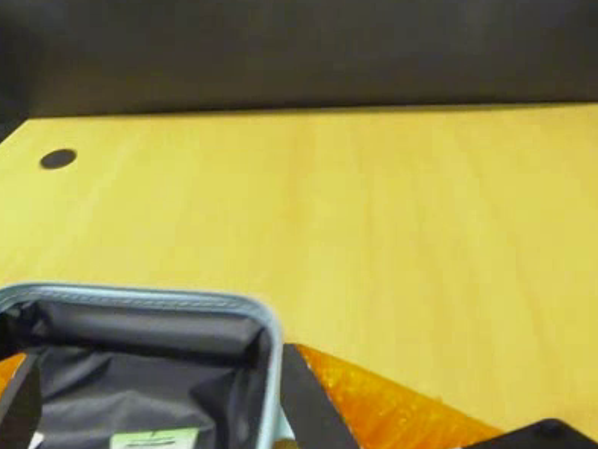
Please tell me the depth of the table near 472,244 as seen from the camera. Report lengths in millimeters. 473 millimeters
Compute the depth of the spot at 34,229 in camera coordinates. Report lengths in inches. 18.6 inches
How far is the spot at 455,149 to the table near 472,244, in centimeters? 19.0 centimeters
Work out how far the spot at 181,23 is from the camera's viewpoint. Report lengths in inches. 22.6 inches
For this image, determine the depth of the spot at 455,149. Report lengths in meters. 0.611 meters
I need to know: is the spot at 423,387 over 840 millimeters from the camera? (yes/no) No
